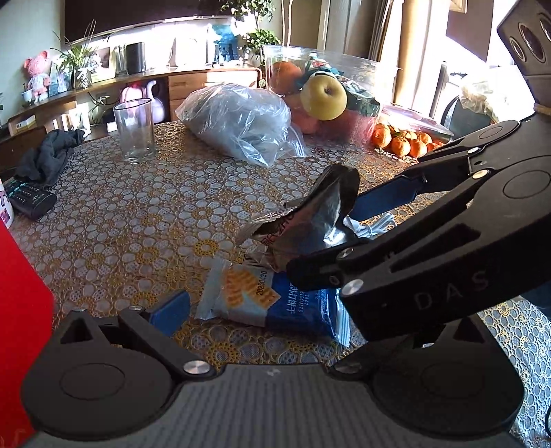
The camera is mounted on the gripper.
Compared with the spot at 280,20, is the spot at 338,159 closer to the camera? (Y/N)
Y
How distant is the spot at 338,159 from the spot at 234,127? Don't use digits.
one hundred fifty-three millimetres
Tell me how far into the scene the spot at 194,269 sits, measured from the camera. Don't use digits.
one hundred eighty-three millimetres
